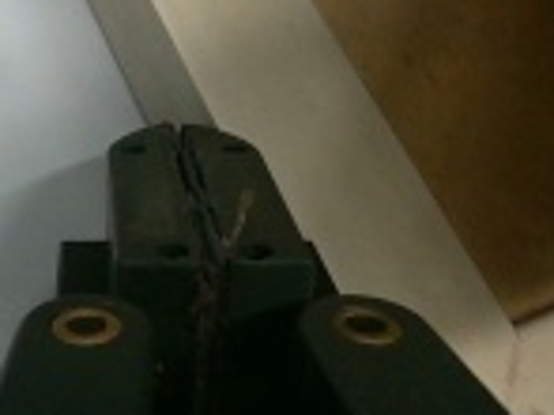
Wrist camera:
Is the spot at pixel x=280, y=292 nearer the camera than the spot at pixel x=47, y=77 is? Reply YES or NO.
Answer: YES.
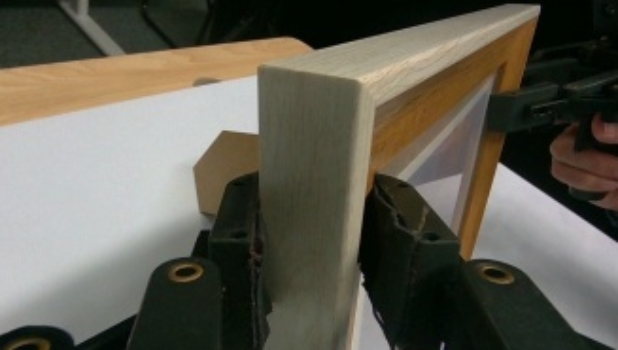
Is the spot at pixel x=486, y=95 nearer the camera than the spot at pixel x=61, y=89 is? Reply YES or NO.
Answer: YES.
